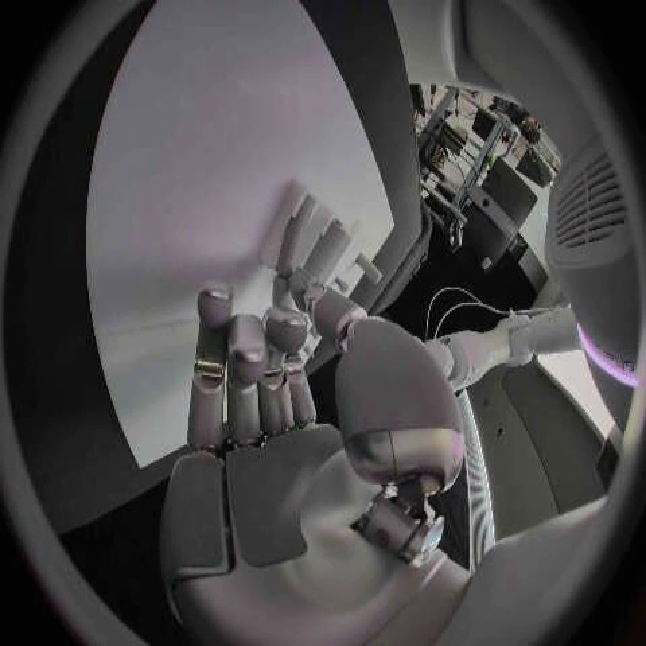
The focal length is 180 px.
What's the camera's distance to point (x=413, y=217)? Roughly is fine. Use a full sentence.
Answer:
Seen from the camera, point (x=413, y=217) lies at a depth of 41 centimeters.
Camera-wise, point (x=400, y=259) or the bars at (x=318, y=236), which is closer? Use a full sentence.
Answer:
Measured from the camera, the closer of point (x=400, y=259) and the bars at (x=318, y=236) is the bars at (x=318, y=236).
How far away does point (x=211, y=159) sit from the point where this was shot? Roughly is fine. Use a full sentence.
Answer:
The distance from the camera to point (x=211, y=159) is 7 centimeters.
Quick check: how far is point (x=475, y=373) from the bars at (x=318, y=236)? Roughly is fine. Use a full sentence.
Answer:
A straight line from point (x=475, y=373) to the bars at (x=318, y=236) would be 45 centimeters long.
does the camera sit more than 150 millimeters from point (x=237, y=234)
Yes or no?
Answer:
no
